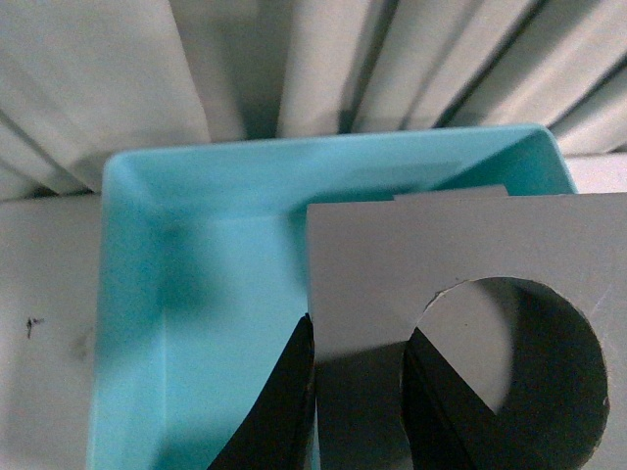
> Estimate, in the real 3D scene, the distance from the spot at (282,358) to the spot at (114,391). Answer in a sentence.
The vector from the spot at (282,358) to the spot at (114,391) has a length of 6.9 in.
> Estimate the camera's range to the spot at (61,325). Answer in a sentence.
The z-distance from the camera to the spot at (61,325) is 11.7 in.
> Give the pixel coordinates of any box. It may not be in the frame, in which case answer "none".
(167,294)
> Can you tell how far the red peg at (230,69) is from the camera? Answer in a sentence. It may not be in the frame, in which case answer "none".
none
